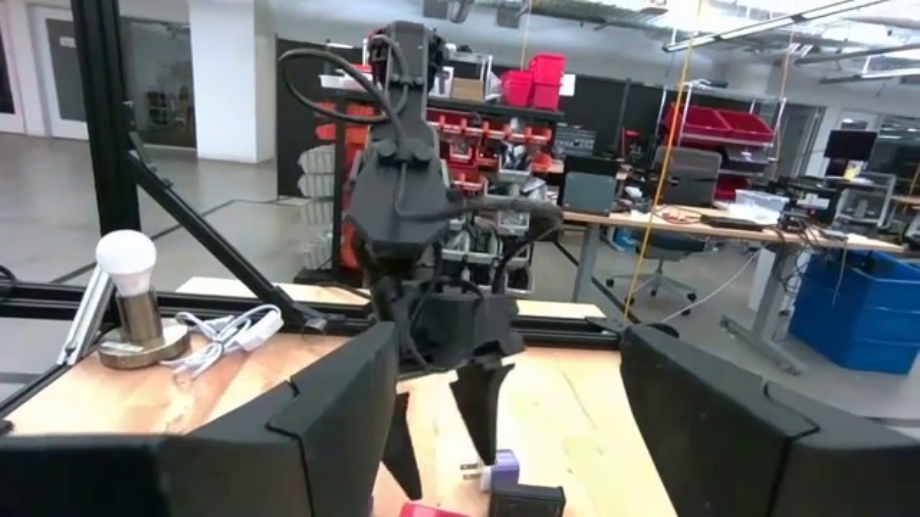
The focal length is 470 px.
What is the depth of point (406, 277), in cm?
34.1
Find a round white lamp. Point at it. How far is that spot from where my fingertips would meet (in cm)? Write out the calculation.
Where the fingertips would meet: at (507, 339), depth ≈ 10.9 cm
Round white lamp: at (148, 342), depth ≈ 56.1 cm
Ahead = object depth − fingertip depth = 56.1 − 10.9 = 45.2 cm
Right of the fingertips ≈ -39.3 cm
Down from the fingertips ≈ 8.1 cm
Straight-line distance = √(ahead² + right² + down²) = √(45.2² + (-39.3)² + 8.1²) = 60.4 cm
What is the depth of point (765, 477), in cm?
6.1
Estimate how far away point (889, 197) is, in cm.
472.5
